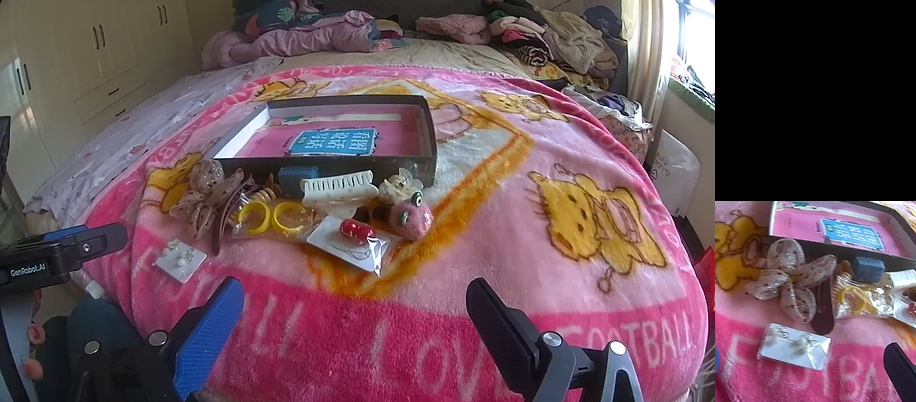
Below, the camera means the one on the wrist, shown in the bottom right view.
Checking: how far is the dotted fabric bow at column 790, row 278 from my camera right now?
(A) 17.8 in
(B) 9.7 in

(B)

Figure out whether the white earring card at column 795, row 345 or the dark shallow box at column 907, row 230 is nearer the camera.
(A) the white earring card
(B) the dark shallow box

(A)

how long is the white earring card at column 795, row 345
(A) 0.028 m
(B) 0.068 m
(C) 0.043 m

(B)

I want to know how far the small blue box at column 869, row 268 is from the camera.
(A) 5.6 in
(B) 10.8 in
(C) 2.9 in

(B)

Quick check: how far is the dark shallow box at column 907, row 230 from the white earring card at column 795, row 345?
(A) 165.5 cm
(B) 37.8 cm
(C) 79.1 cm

(B)

